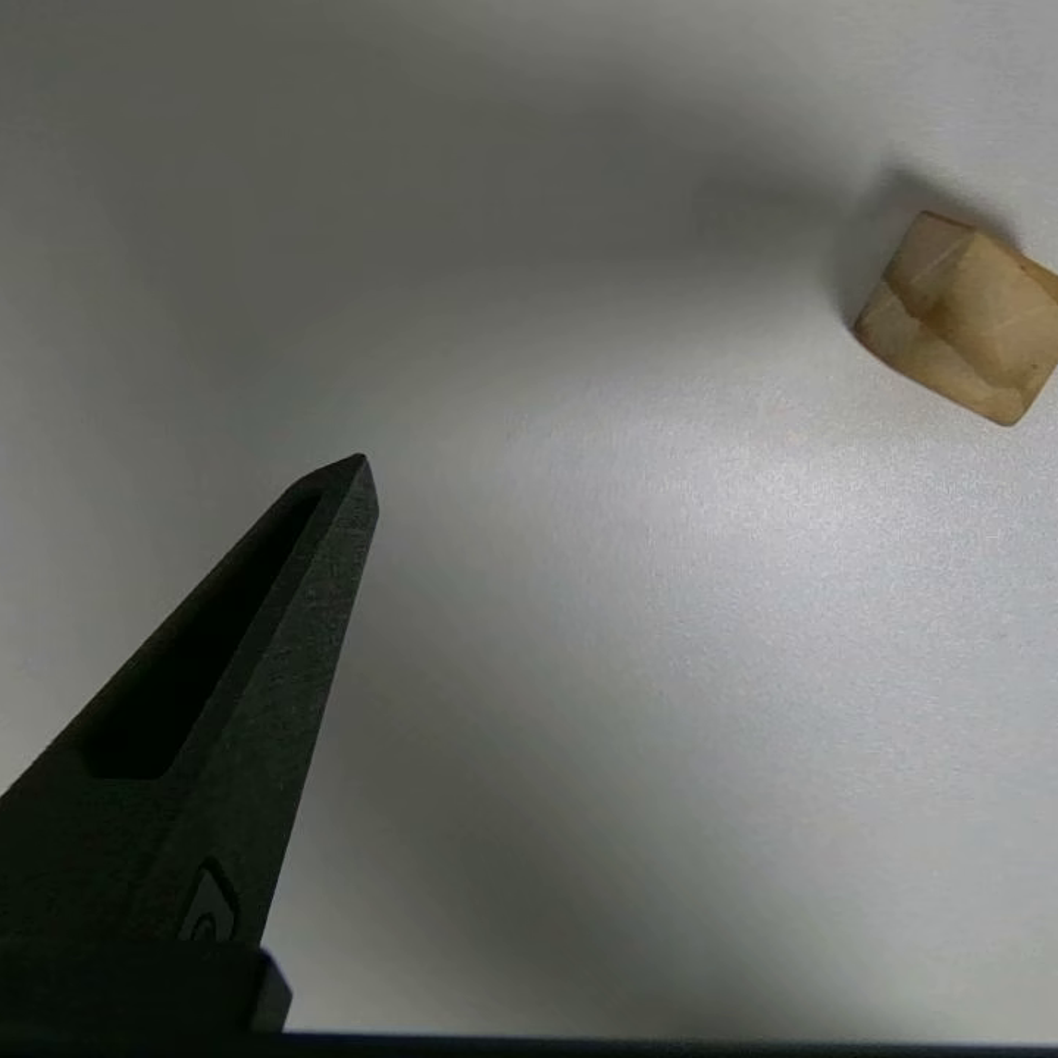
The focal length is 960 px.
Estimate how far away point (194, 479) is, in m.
0.18
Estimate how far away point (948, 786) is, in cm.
23.5
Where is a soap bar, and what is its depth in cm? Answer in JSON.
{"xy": [974, 318], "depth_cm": 15.8}
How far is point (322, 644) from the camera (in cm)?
11.3
